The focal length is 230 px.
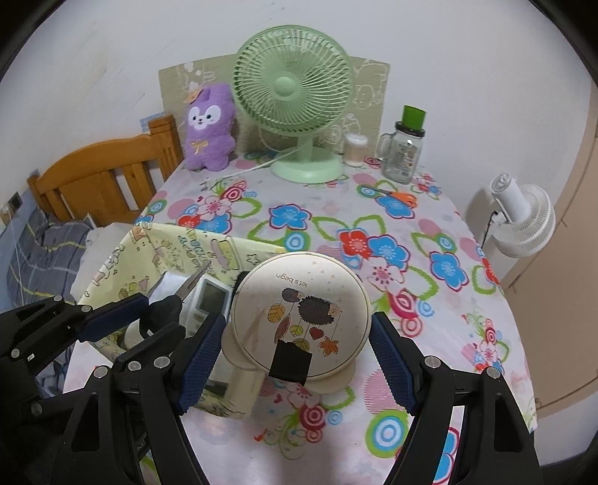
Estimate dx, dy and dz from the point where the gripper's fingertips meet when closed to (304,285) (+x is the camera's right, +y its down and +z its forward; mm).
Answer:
(3, -20, -6)

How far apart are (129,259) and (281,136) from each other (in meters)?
0.494

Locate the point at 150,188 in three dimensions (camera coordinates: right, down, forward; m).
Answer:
(-0.483, -0.222, 0.627)

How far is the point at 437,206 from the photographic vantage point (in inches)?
17.38

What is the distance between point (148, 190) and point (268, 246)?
0.654 metres

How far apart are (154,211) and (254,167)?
0.254 m

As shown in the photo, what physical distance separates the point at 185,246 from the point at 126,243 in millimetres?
79

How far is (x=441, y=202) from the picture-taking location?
0.455 m

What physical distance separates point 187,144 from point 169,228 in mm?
360

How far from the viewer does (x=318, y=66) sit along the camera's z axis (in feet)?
0.872

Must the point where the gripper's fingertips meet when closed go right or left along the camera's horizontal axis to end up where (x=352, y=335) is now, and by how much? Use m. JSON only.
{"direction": "right", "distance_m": 0.026}

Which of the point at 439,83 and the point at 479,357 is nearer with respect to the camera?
the point at 479,357

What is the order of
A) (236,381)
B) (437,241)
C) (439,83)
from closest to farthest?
(236,381)
(437,241)
(439,83)

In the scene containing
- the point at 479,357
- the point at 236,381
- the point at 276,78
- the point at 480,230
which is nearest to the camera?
the point at 236,381

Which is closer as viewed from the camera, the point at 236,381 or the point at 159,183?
the point at 236,381

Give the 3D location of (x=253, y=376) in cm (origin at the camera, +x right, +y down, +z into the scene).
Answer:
(-3.4, 9.6, 16.3)

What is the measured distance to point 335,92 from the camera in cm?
30.0

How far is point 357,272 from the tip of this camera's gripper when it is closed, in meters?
0.199

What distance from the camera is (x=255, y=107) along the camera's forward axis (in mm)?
341

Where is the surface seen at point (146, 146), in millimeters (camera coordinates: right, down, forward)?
(-434, -314, 504)

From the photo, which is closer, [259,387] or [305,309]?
[305,309]

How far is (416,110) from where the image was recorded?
368 millimetres

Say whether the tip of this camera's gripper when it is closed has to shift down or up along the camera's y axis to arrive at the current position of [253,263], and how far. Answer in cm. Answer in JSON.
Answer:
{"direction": "up", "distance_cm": 2.8}

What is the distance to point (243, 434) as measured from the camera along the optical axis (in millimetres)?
176

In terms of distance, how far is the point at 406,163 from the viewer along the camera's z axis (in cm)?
45.5

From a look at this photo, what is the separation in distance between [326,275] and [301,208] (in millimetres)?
300

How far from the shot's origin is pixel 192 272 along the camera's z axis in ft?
0.886
